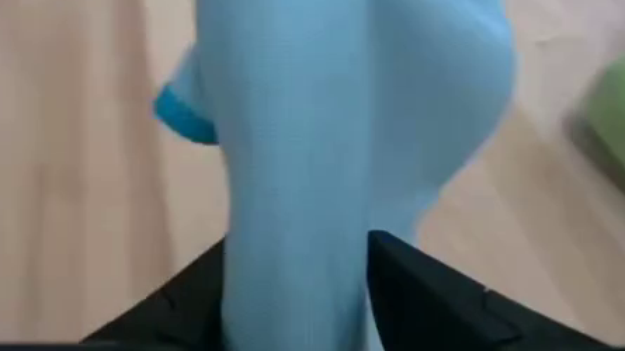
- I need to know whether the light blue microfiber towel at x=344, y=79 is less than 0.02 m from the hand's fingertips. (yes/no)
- No
